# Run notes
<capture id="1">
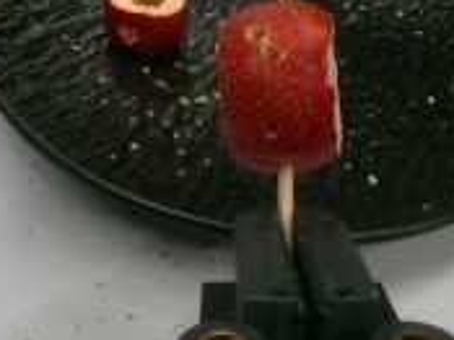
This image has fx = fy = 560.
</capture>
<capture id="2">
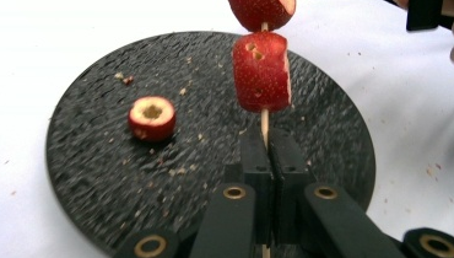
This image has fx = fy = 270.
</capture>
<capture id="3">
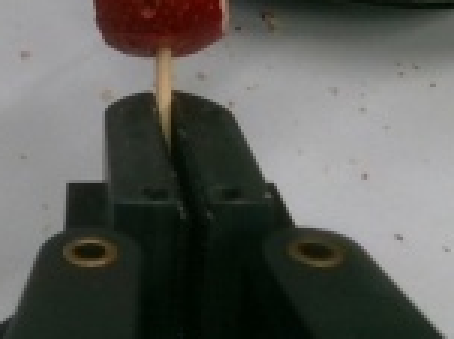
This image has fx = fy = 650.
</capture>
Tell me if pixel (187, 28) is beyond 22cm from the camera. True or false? False.
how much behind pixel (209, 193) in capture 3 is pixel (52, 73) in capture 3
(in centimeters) 8.0cm.
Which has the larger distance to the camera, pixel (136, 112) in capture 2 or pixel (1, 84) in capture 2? Pixel (1, 84) in capture 2.
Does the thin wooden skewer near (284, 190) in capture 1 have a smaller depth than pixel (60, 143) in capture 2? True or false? True.
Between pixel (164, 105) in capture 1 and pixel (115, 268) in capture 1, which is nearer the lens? Pixel (115, 268) in capture 1.
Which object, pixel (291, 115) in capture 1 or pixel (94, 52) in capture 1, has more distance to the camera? Pixel (94, 52) in capture 1.
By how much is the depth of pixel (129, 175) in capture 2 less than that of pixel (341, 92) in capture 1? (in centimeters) 5.5cm.
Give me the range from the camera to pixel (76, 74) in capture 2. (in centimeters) 22.3cm.
